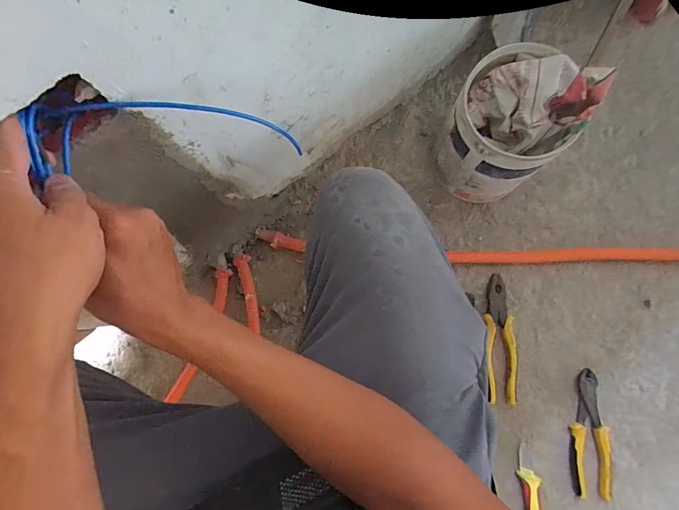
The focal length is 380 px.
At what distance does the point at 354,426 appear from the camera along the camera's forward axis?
0.867 ft

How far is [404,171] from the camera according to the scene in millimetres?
702

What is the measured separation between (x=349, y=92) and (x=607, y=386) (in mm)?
630

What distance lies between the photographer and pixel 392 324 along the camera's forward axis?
373 mm

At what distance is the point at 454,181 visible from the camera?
2.088 feet

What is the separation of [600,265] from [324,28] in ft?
1.930

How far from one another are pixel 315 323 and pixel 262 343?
128 millimetres

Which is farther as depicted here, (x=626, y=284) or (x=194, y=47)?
(x=626, y=284)

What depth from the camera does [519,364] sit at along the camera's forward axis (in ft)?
2.131

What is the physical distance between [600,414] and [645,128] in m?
0.506

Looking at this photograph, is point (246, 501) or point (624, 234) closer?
point (246, 501)

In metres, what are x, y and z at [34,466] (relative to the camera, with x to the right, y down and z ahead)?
(-0.160, 0.110, 0.200)

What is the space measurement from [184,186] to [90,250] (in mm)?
235

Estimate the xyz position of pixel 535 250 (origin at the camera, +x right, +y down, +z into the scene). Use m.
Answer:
(0.341, -0.007, 0.663)

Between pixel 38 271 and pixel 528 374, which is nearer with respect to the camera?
pixel 38 271

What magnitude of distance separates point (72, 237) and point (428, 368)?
309 millimetres

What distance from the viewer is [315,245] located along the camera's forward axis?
448mm

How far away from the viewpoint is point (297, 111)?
0.478 m

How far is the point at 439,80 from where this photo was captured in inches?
27.88

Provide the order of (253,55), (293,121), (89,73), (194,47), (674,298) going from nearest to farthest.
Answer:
1. (89,73)
2. (194,47)
3. (253,55)
4. (293,121)
5. (674,298)

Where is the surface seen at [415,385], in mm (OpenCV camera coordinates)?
(72, 124, 363)

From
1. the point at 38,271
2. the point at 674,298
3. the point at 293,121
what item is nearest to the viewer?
the point at 38,271

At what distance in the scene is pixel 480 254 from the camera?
0.677 metres
